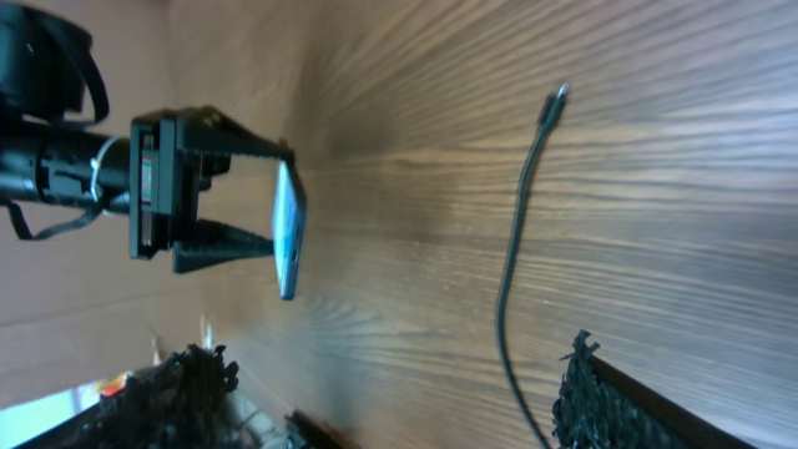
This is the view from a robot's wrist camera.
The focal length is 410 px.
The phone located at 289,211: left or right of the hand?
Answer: Left!
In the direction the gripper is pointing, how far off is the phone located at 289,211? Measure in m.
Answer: Roughly 0.16 m.
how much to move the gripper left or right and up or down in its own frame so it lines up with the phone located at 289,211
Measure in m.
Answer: 0.07 m left; 0.03 m down.
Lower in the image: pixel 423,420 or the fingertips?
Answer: Pixel 423,420.
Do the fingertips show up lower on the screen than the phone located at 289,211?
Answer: Yes.
